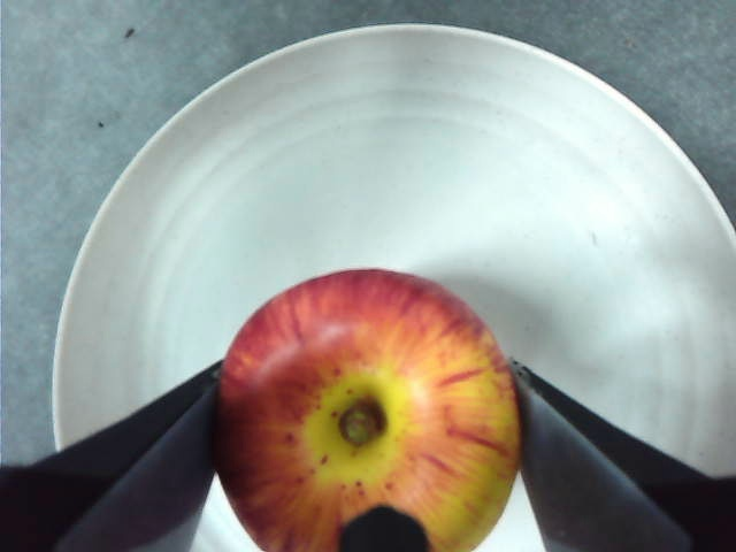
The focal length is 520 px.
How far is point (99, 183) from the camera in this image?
0.197 m

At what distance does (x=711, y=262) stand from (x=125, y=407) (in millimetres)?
179

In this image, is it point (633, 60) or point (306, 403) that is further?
point (633, 60)

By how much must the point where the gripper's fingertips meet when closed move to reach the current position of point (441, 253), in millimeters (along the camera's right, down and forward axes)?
(20, -33, 32)

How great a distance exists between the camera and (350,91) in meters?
0.169

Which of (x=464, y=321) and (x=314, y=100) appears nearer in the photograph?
(x=464, y=321)

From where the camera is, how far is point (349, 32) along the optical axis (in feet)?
0.535

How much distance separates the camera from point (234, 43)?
0.631 feet

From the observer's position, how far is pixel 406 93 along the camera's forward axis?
0.167 m

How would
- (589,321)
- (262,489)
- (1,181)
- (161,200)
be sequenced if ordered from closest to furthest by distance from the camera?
(262,489) → (589,321) → (161,200) → (1,181)

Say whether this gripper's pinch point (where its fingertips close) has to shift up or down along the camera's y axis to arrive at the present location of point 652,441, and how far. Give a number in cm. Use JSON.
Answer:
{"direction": "down", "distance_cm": 2.1}

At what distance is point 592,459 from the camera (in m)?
0.092

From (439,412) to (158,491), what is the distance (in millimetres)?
53

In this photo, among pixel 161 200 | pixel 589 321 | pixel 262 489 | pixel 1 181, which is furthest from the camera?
pixel 1 181

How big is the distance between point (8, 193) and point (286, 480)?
181mm

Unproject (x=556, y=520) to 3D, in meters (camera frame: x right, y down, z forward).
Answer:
(0.036, 0.049, 0.105)

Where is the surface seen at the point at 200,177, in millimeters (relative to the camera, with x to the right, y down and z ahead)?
(-59, -32, 173)

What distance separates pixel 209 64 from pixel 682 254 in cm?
17.0

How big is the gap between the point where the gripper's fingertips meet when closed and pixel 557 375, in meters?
0.057

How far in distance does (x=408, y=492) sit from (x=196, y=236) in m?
0.116

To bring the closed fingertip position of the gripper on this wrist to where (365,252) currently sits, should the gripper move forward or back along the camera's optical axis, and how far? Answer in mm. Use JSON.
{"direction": "forward", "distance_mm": 36}

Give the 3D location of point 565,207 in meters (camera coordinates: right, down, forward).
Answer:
(0.056, -0.020, 0.154)

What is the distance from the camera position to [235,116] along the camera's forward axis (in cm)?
16.9

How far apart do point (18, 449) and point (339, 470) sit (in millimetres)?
156

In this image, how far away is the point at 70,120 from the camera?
20.3 centimetres

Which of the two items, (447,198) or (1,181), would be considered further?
(1,181)

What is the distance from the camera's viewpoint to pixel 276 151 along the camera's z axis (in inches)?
6.91
